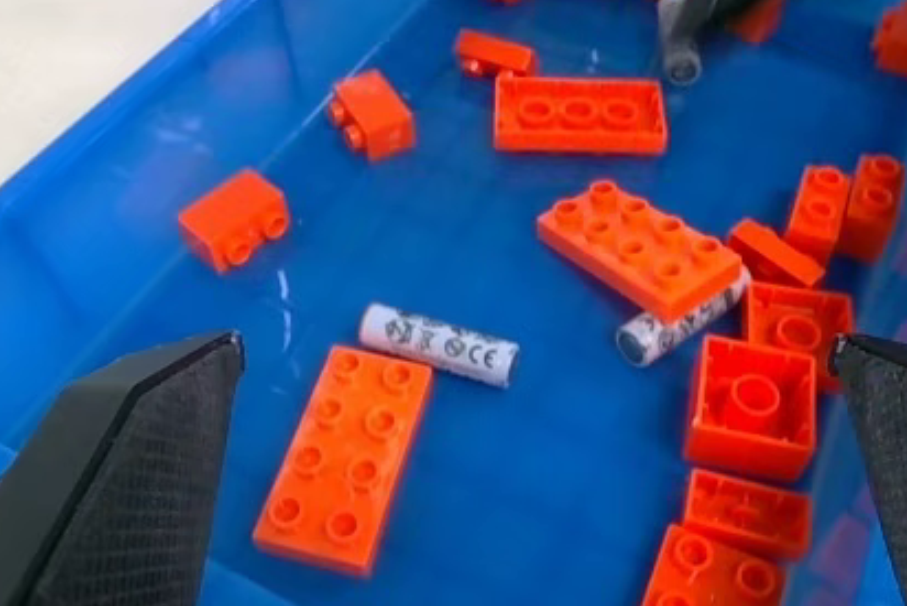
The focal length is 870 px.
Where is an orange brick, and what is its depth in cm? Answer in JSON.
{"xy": [331, 499], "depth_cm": 20.9}
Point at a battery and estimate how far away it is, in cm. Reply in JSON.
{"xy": [476, 355], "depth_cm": 23.3}
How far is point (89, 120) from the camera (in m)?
0.23
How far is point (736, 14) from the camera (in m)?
0.19
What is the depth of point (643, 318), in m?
0.24
